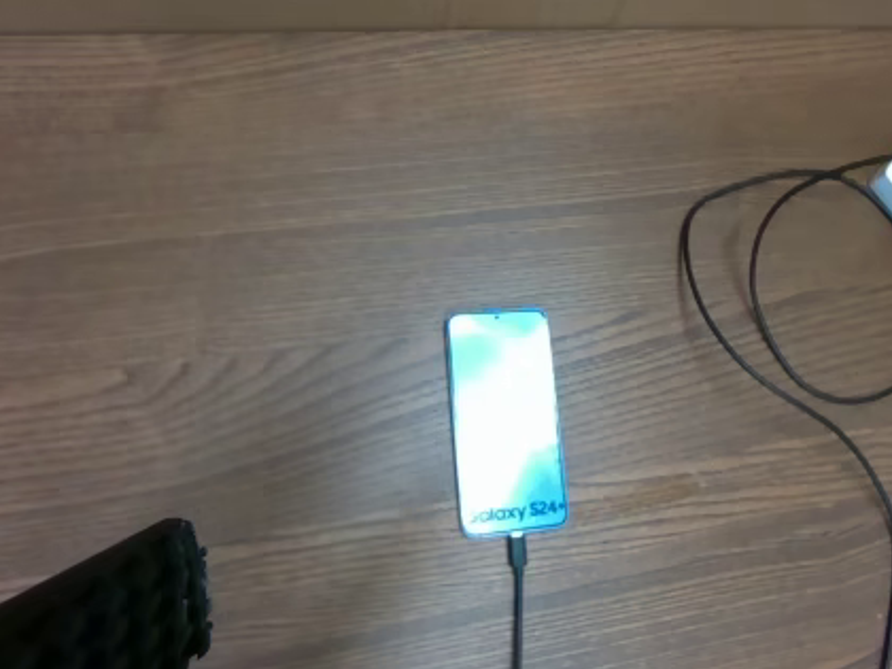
* **true width of the phone:** 7.5 centimeters
* **true length of the phone:** 15.9 centimeters
